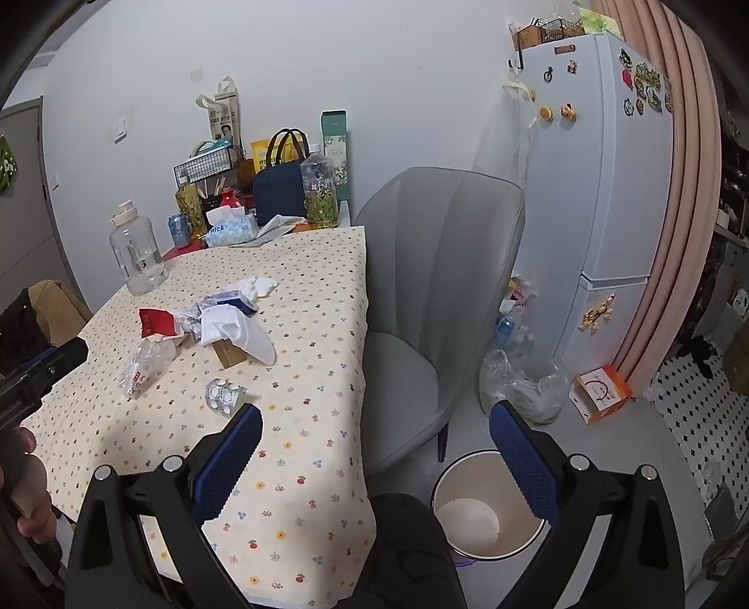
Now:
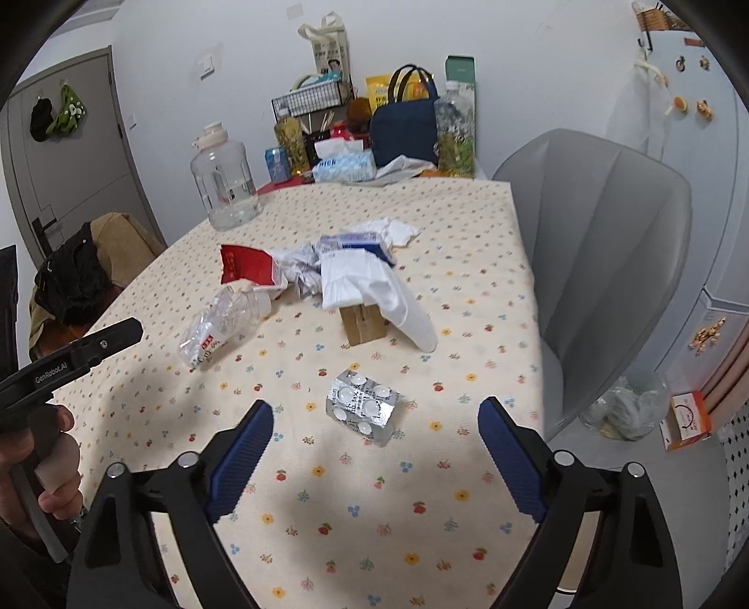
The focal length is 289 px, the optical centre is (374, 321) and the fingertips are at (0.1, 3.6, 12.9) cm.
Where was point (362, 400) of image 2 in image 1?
[223, 392]
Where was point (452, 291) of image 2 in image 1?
[293, 324]
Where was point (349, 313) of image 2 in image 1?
[219, 346]
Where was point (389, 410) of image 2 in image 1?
[236, 396]
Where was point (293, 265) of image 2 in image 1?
[185, 320]
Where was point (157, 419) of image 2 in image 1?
[109, 435]
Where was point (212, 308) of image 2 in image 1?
[137, 355]
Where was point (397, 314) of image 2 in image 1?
[241, 342]
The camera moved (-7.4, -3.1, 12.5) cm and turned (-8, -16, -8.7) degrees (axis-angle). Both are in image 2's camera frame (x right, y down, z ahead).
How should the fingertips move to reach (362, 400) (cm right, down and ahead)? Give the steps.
Match in image 1: (223, 392)
Lens distortion: too large to triangulate
Estimated depth ≈ 16.5 cm
Right of the camera ≈ -0.7 cm
Down from the camera ≈ 4.7 cm
Offset = (right, down, depth) − fingertips = (-0.7, 4.7, 16.5) − (0.1, 3.6, 12.9) = (-0.8, 1.1, 3.6) cm
If I closed now, would that point be between the fingertips? no
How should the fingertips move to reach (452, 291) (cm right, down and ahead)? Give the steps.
Match in image 1: (293, 324)
Lens distortion: too large to triangulate
Estimated depth ≈ 27.5 cm
Right of the camera ≈ 7.7 cm
Down from the camera ≈ -2.9 cm
Offset = (right, down, depth) − fingertips = (7.7, -2.9, 27.5) − (0.1, 3.6, 12.9) = (7.6, -6.5, 14.6) cm
If I closed now, would that point be between the fingertips? no
